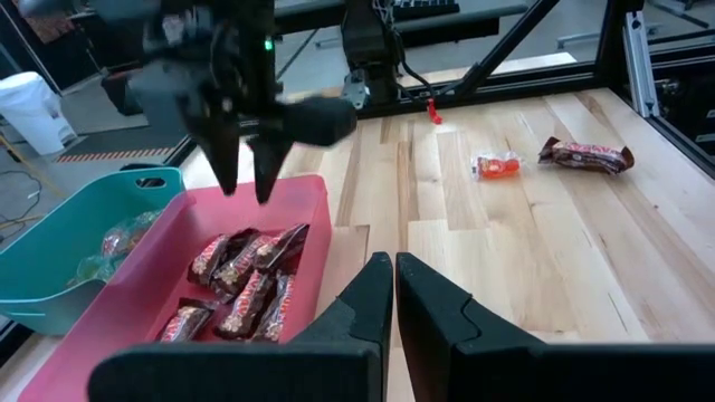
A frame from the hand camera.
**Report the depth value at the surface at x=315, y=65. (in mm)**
3828 mm

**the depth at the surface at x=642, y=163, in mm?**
415 mm

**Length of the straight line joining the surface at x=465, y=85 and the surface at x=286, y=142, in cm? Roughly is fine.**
42 cm

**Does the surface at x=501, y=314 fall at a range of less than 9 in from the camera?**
no

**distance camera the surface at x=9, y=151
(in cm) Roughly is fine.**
350 cm

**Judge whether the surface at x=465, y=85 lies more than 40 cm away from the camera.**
yes

